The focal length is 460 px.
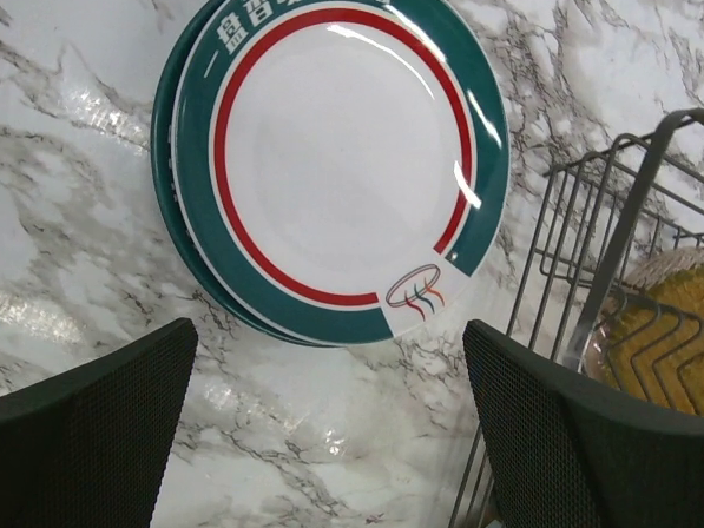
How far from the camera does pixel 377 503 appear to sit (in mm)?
322

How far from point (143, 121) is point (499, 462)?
224 millimetres

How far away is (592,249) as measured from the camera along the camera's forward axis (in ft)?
1.255

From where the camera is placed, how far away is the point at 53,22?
0.705 feet

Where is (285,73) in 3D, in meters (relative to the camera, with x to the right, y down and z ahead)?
(-0.033, -0.096, 0.233)

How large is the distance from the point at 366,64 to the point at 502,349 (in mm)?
193

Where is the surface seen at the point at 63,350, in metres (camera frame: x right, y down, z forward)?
(-0.147, 0.044, 0.231)

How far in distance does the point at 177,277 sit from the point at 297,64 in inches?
5.08

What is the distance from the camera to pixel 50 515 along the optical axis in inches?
2.98

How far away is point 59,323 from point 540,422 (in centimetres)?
23.1

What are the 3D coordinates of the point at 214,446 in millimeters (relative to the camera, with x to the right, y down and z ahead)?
(-81, 107, 269)

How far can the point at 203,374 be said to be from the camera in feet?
0.858

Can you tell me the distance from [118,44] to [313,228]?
13.2cm

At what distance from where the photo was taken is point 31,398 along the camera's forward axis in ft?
0.272

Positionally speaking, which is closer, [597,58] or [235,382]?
[235,382]

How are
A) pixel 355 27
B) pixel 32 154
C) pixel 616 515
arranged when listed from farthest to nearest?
1. pixel 355 27
2. pixel 32 154
3. pixel 616 515

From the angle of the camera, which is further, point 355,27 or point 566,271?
point 566,271

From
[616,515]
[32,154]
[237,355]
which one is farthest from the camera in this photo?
[237,355]

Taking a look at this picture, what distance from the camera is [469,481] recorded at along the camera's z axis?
1.163 ft

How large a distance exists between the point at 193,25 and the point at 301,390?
20.6 centimetres

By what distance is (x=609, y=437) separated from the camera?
0.065 m

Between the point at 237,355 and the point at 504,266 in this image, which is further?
the point at 504,266

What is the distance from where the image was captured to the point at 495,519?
356mm
